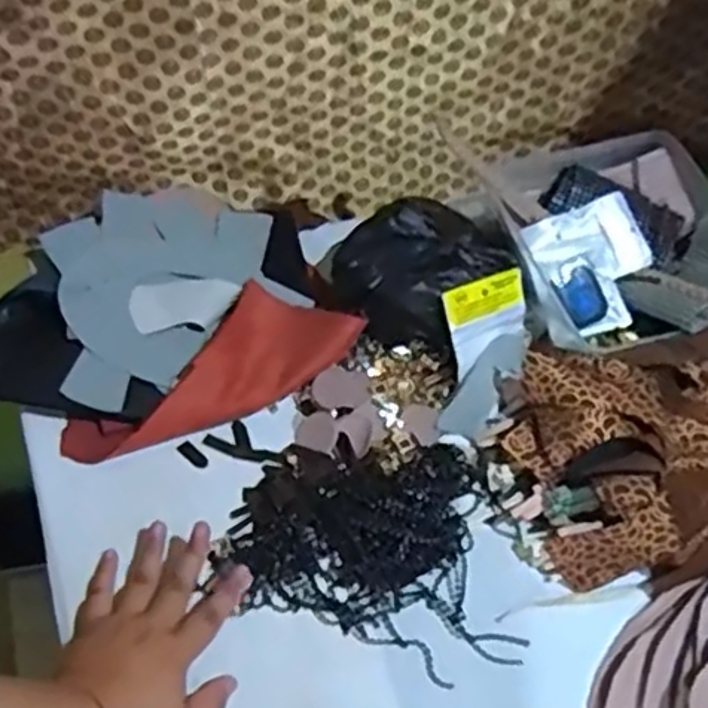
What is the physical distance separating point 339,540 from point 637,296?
1.113 feet

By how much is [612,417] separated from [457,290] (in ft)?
0.500

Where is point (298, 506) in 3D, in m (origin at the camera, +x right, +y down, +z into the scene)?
(-0.047, 0.121, 0.655)

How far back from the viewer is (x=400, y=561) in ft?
2.123

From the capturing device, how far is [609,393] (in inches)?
27.03

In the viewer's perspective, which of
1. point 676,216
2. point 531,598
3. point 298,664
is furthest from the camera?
point 676,216

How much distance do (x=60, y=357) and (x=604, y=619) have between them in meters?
0.477

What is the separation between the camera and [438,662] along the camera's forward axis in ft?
2.090

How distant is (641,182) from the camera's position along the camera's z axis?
82.9cm

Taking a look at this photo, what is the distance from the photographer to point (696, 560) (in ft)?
2.231

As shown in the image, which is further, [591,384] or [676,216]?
[676,216]

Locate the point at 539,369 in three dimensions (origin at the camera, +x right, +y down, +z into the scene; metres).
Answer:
(0.139, 0.014, 0.690)

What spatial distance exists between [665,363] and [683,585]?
17.1 cm

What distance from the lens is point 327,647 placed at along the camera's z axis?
2.050ft

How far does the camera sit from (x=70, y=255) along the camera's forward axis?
0.703 meters

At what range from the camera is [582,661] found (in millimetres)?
661

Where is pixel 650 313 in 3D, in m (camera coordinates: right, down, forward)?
(0.245, -0.033, 0.770)

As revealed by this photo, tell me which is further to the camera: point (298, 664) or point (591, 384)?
point (591, 384)

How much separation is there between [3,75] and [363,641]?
20.40 inches

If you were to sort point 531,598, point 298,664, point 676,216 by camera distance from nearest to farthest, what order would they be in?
1. point 298,664
2. point 531,598
3. point 676,216

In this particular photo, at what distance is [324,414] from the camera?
702mm

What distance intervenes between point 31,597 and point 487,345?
3.038 ft
